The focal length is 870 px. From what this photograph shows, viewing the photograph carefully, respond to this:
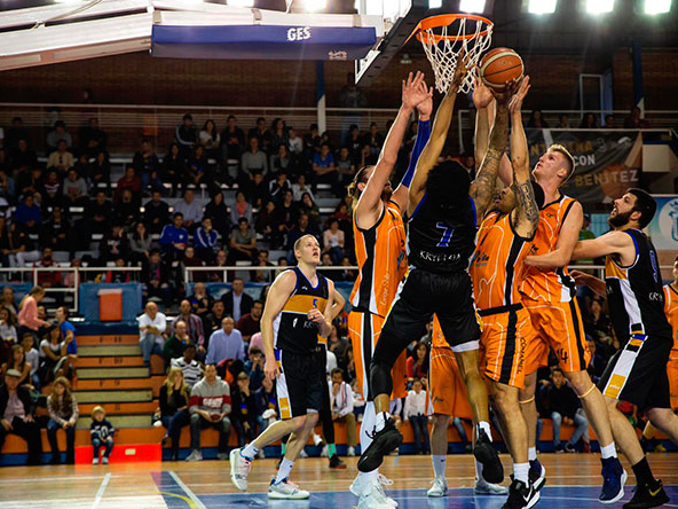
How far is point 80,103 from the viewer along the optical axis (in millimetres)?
24112

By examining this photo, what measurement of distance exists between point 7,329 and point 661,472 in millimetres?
10626

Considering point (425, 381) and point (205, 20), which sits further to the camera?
point (425, 381)

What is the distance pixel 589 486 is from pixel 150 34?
728 centimetres

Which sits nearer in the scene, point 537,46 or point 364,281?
point 364,281

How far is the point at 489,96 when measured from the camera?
6.77m

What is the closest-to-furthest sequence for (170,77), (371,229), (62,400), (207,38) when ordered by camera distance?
(371,229), (207,38), (62,400), (170,77)

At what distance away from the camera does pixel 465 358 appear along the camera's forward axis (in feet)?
20.1

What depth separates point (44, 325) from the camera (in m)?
15.1

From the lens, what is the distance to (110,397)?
15.2 m

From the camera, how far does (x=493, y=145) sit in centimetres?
654

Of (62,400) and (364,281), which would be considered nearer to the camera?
(364,281)

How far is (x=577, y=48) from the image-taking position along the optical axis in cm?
2593

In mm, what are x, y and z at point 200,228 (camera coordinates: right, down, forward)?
(-2906, -543, 18223)

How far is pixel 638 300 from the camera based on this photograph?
6931 millimetres

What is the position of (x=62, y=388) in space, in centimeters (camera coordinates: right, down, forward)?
(-428, 206, 1337)

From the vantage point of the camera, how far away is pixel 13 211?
18831 mm

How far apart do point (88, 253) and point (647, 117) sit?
1684cm

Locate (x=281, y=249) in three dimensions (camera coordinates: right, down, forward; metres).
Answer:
(-1.28, -0.11, 19.12)

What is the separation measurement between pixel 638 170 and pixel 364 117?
7.31 meters

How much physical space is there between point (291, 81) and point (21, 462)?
15.1 m

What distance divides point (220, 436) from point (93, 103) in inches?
544

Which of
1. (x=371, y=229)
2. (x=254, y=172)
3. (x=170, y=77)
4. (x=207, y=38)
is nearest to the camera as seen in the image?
(x=371, y=229)
